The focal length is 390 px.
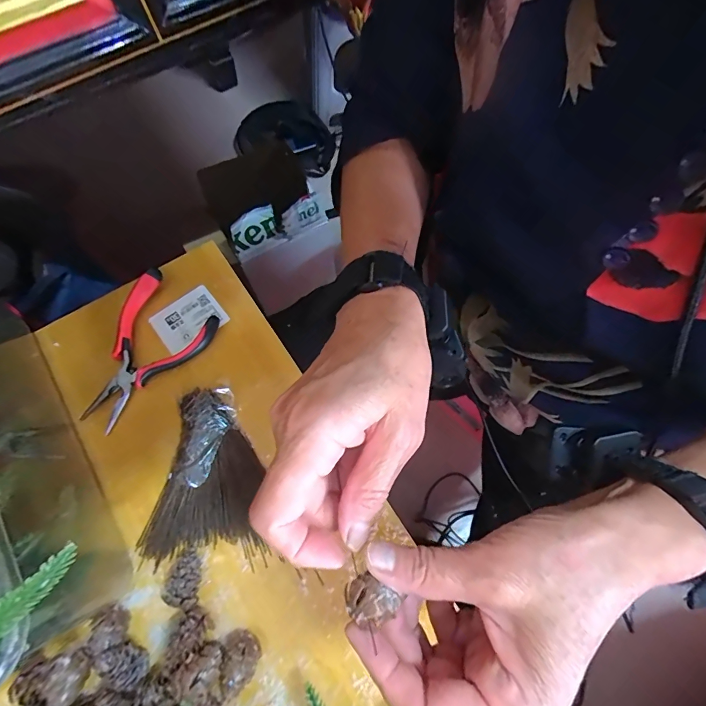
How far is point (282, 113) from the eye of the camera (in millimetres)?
1138

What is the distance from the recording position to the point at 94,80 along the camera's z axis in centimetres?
27.4

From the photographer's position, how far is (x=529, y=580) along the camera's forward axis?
15.7cm

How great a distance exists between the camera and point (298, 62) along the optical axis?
113.7 centimetres

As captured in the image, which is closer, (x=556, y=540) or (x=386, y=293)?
(x=556, y=540)

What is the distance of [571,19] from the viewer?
0.16 meters

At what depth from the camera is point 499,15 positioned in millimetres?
176

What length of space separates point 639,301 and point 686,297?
2.1 centimetres

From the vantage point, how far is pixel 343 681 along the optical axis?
260mm

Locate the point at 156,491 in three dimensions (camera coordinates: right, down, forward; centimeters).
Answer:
(-15.4, 10.8, 30.6)

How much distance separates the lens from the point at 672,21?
0.14m

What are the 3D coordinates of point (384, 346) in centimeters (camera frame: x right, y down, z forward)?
(1.5, -0.3, 18.6)

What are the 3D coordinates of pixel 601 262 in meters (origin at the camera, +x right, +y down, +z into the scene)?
(0.134, -0.049, 0.211)

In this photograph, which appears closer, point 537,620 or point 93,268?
point 537,620

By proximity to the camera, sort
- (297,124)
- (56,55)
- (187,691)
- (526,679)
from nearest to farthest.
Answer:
(526,679)
(187,691)
(56,55)
(297,124)

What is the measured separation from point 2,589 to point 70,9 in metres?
0.32

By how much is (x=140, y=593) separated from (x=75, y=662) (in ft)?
0.15

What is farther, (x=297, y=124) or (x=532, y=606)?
(x=297, y=124)

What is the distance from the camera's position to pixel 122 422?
32.9 centimetres

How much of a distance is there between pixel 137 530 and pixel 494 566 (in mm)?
262

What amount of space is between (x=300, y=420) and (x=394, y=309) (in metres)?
0.08

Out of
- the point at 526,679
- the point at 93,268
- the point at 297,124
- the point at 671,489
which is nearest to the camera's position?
the point at 526,679

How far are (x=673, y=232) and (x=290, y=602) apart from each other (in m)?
0.32
